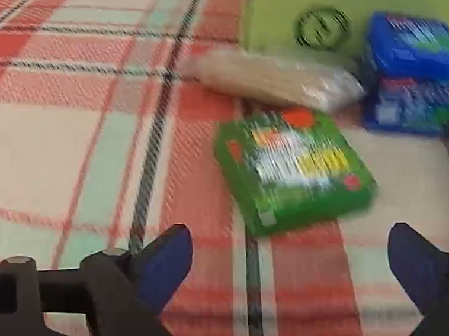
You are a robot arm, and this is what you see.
Question: I need the width of the small green carton at (x=291, y=168).
Answer: 6.0 cm

Question: At what distance from the camera does the small green carton at (x=291, y=168) appear?
Answer: 19.3 cm

Question: Please tell me the depth of the blue medicine box at (x=416, y=69) as seen from the camera.
Answer: 22.9 cm

Question: If I drew a straight line from the blue medicine box at (x=416, y=69) to the small green carton at (x=291, y=168), how long would it be?
Answer: 9.1 cm

